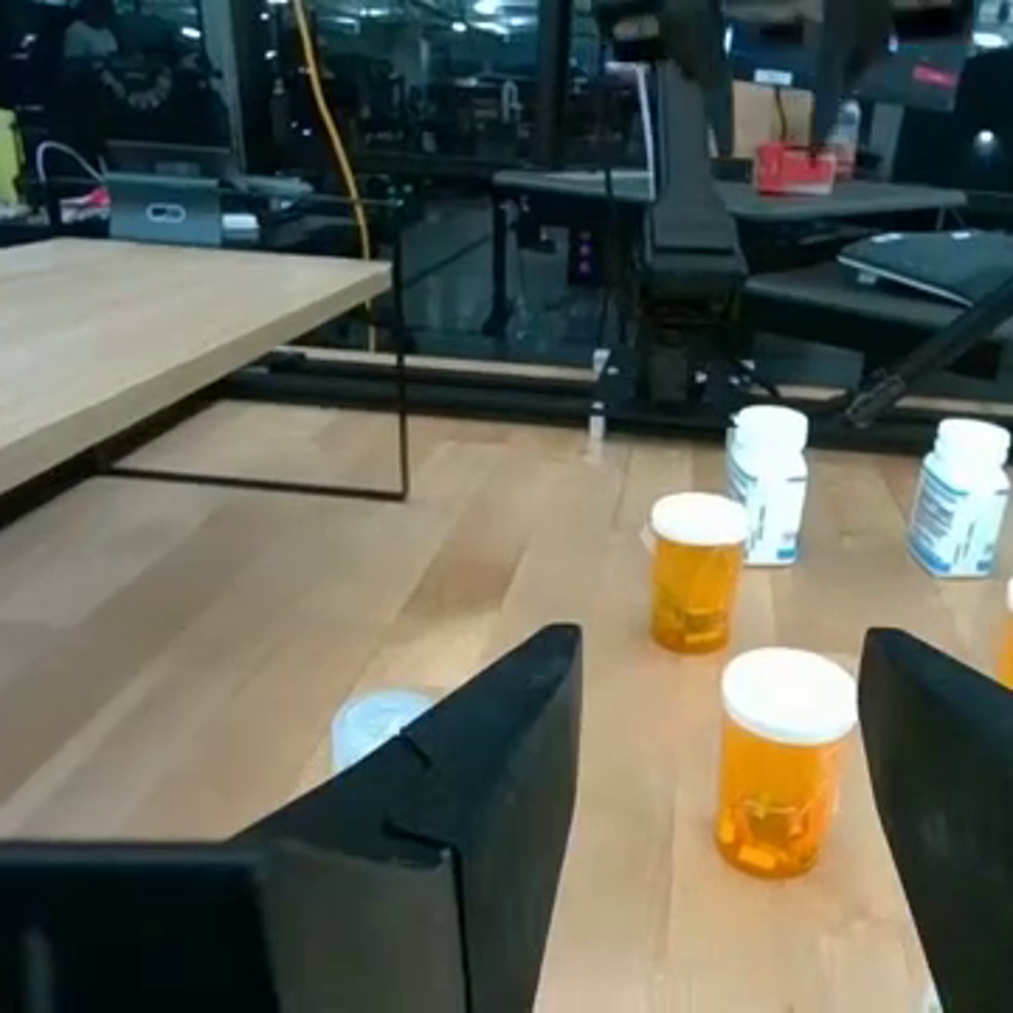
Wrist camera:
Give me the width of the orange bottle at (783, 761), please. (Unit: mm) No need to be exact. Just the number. 38
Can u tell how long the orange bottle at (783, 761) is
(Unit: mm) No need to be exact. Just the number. 77
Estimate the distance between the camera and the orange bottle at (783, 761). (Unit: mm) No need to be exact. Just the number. 291
